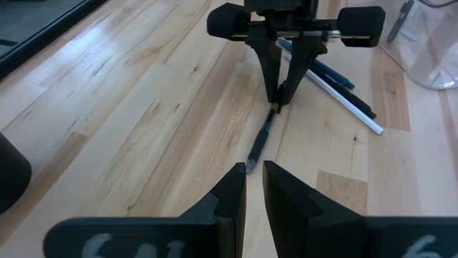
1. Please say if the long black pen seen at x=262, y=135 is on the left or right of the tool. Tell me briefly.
Going by the photo, right.
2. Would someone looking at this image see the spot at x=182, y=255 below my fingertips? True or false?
True.
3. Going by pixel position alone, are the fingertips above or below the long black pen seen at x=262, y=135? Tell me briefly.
In the camera image, the fingertips are below the long black pen seen at x=262, y=135.
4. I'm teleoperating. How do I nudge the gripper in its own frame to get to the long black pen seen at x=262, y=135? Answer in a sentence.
It's 2.5 cm right, 3.7 cm down and 14.7 cm forward.
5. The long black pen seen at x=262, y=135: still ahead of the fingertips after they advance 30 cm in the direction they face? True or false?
False.
